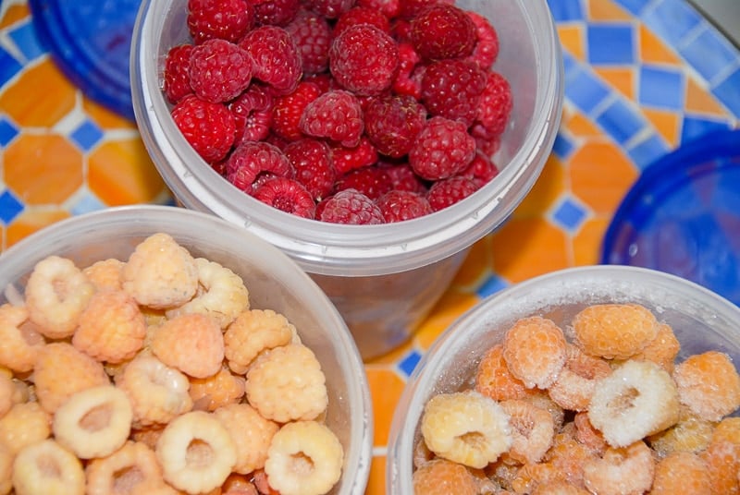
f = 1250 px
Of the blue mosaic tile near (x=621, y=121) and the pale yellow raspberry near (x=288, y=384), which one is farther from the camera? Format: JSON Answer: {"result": "blue mosaic tile"}
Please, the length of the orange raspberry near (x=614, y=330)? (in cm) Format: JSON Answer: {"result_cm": 2.2}
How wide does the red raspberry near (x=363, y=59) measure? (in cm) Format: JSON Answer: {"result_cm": 2.0}
